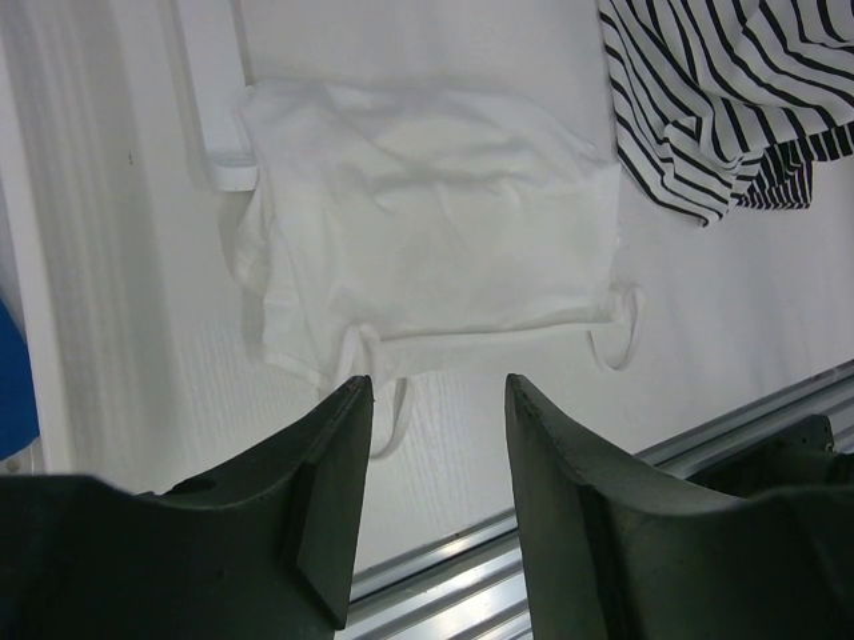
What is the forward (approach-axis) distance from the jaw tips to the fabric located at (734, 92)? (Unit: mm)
332 millimeters.

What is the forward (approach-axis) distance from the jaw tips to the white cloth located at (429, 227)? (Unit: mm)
190 millimeters.

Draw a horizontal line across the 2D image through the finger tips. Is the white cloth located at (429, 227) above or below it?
Above.

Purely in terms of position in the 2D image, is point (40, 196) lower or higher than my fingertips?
Higher.

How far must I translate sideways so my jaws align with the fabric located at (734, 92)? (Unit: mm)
Right 240 millimeters.

